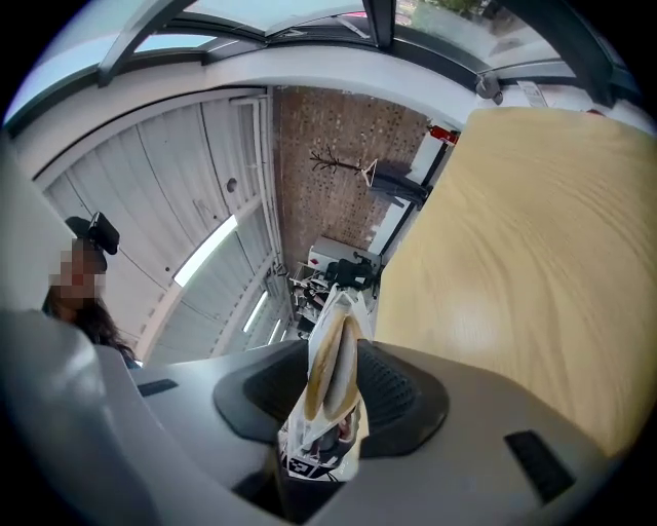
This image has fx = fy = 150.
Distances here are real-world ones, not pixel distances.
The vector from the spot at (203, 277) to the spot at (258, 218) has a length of 1.78 m.
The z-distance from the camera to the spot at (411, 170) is 1.91 m.
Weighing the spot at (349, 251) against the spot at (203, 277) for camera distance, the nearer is the spot at (203, 277).
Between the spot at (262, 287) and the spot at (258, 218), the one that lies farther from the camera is the spot at (262, 287).
